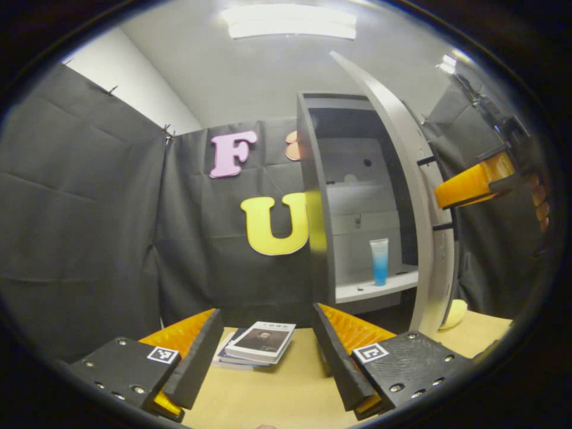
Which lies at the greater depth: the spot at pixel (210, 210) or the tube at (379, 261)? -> the spot at pixel (210, 210)
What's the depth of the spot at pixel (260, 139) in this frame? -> 110.6 centimetres
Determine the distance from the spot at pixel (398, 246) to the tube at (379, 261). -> 34.2 centimetres
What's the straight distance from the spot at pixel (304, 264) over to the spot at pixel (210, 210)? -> 59.7 centimetres
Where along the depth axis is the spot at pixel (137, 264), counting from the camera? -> 68.5 centimetres
